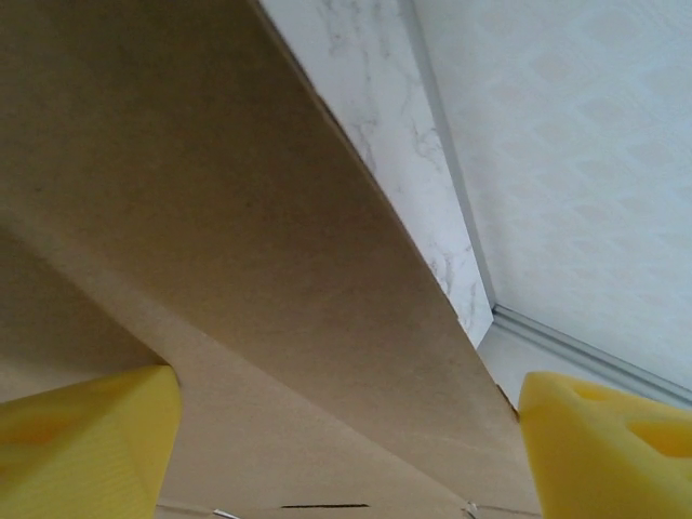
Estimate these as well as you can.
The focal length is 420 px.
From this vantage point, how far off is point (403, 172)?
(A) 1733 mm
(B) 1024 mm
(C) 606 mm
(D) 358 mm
D
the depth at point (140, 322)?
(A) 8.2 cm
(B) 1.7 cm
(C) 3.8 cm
A
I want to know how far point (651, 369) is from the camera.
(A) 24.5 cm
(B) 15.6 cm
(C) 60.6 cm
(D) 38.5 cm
C
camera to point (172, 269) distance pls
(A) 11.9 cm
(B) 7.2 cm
B
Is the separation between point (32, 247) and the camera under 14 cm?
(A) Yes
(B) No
A
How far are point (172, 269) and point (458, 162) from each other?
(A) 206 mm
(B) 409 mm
B
